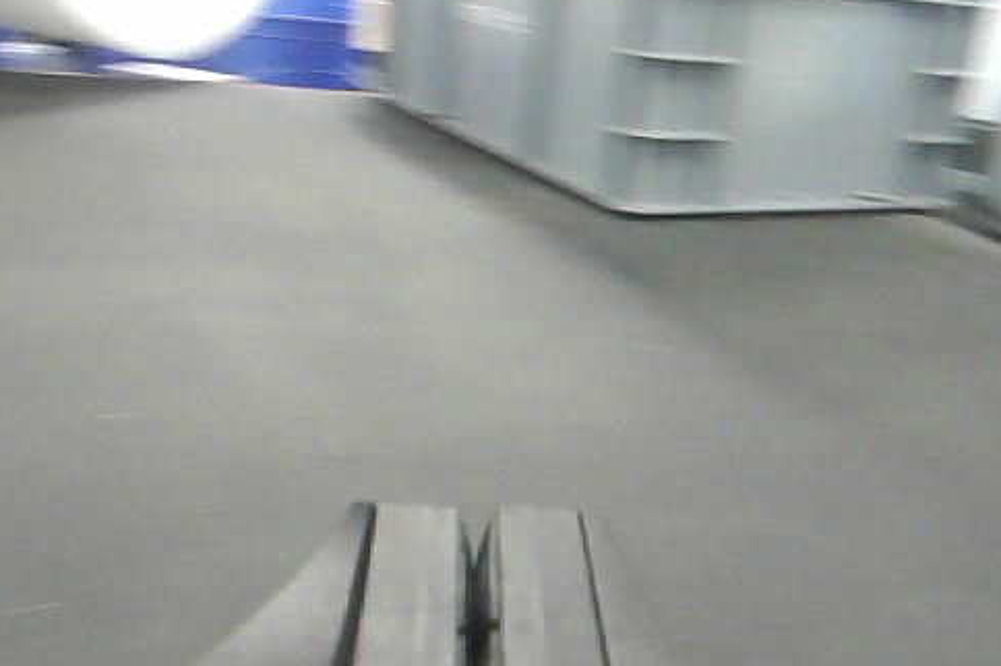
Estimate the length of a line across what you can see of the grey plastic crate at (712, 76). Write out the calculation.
Actual span ≈ 56.0 cm
Endpoints: (396, 49), (953, 98)
Apparent span = √((953 - 396)² + (98 - 49)²) = 559 px
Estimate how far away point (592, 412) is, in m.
0.493
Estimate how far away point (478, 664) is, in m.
0.083
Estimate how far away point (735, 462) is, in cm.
45.9
